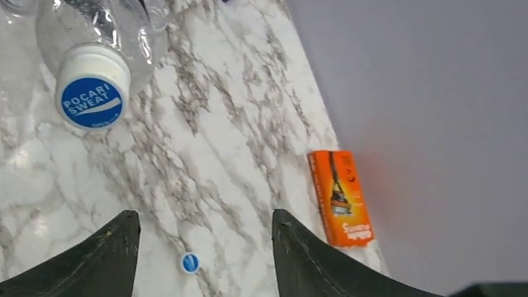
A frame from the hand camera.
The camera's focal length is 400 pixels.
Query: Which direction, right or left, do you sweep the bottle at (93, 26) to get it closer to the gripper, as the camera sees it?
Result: right
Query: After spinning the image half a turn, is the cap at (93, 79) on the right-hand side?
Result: yes
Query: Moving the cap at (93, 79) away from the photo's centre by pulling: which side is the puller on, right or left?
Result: left
